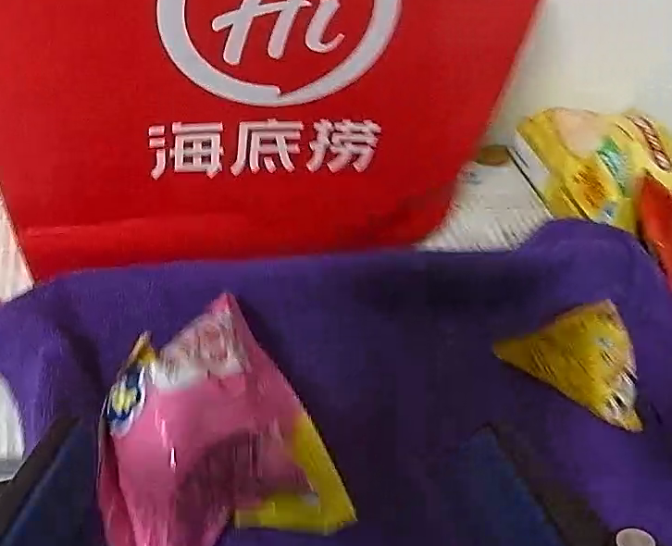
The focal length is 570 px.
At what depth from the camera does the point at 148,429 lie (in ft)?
0.55

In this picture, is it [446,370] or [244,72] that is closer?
[244,72]

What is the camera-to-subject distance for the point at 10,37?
15.3cm

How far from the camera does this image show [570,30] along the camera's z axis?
38.1 centimetres

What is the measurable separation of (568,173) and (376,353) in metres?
0.20

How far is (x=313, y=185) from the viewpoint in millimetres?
252

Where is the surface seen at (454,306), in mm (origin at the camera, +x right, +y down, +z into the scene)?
(62, 17, 289)

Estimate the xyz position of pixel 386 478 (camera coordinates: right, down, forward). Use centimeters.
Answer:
(2.3, 8.9, 23.5)

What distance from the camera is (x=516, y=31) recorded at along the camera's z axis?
214 millimetres

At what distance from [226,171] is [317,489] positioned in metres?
0.13

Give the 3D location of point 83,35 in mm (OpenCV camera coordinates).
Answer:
(-82, -79, 163)

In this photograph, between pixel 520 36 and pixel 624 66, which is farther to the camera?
pixel 624 66

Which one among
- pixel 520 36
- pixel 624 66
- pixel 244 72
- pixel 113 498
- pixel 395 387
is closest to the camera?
pixel 113 498

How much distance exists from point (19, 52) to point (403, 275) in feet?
0.64

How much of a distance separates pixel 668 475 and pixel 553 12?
12.43 inches

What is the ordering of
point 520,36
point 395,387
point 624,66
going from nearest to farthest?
point 520,36 → point 395,387 → point 624,66

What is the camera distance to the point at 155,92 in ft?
0.63

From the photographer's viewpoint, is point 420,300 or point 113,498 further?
point 420,300

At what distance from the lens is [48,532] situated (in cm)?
7.9

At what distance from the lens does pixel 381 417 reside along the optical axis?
0.25m

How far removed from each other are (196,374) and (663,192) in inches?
12.48

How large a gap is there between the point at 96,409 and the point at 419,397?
146mm

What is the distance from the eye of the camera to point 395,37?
19.9 cm
